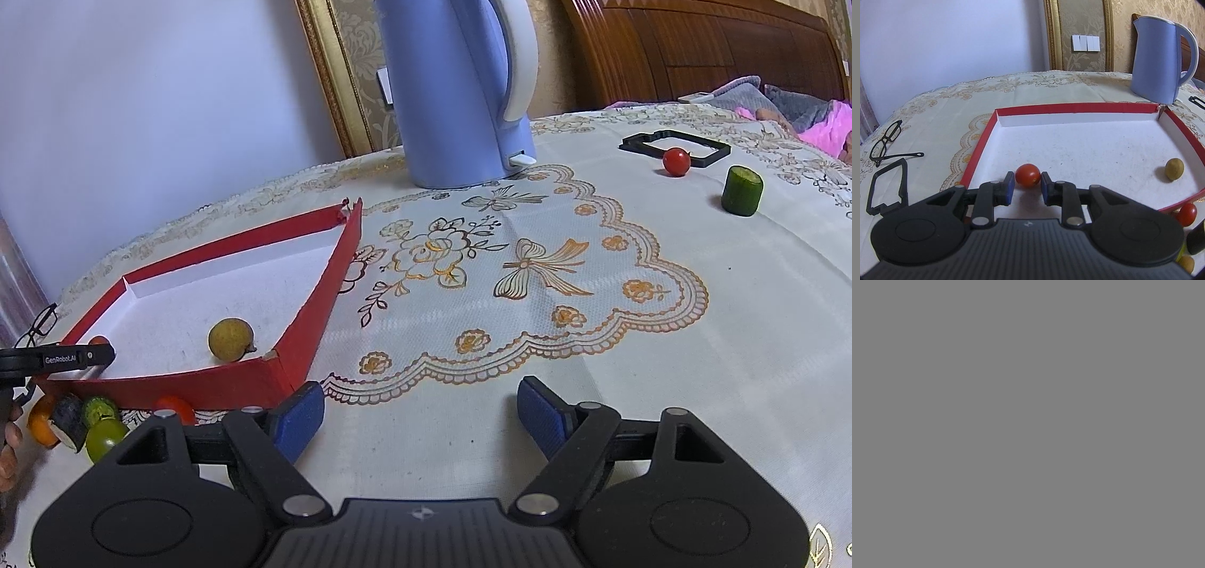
Which one's nearer, the red box at [980, 148] or the surface at [987, 235]? Answer in a sentence.

The surface at [987, 235] is in front.

How far does the tablecloth at [946, 112] lie from the point of view of this shot? Tell me briefly.

36.6 centimeters or so.

Estimate depth: the surface at [1114, 182]. Tell me briefly.

Depth: 15.8 centimeters.

